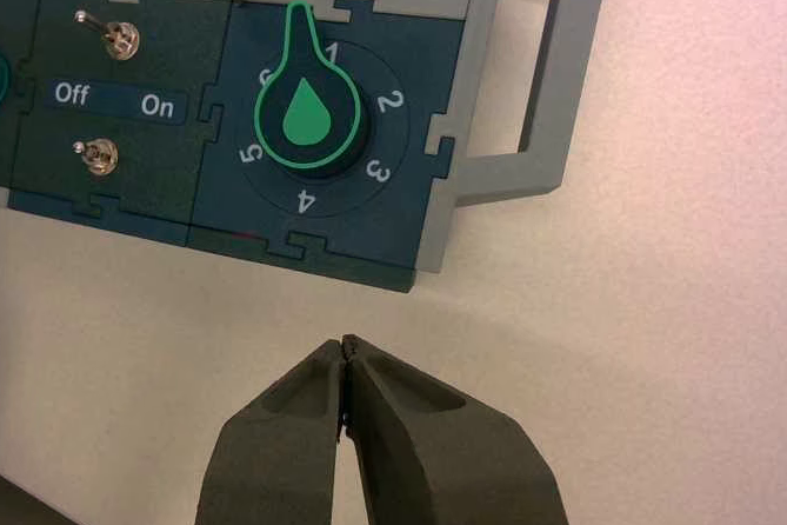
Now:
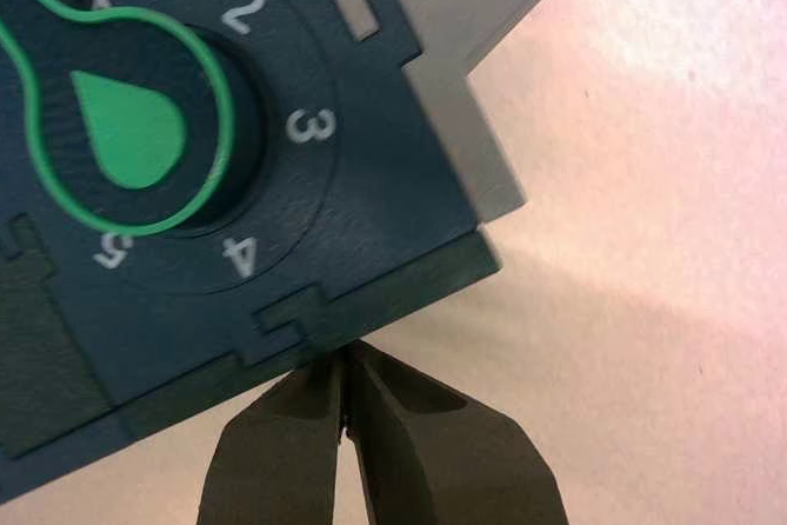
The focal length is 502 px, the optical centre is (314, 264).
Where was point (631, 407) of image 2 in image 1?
[675, 29]
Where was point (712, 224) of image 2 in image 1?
out of view
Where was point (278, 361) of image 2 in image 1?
moved
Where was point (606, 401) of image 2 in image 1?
[655, 27]
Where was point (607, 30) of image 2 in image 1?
out of view
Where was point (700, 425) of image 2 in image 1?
[732, 35]
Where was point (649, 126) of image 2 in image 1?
out of view
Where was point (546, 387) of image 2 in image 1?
[607, 23]
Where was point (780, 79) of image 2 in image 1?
out of view
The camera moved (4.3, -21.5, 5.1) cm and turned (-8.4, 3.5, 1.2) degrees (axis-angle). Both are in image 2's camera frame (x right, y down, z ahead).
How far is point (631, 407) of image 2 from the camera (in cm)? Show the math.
Same point in image 1: (675, 29)
Lens distortion: small
Without the rotation = (675, 29) rotated by (8.4, -3.5, -1.2) degrees = (652, -63)
Parallax in y = -63 - 407 = -470 px
Pixels from centre = -63 - 264 = -327 px
Depth = (focal length · move down - pixels from centre · move ahead) / parallax = (502 · (-21.5) - (-327) · 5.1) / (-470) = (-10793 - (-1667.7)) / (-470) = -9125.3 / (-470) = 19.4 cm
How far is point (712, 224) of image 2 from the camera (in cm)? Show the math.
Same point in image 1: out of view, so can't triangulate
Depth ≈ 17.7 cm
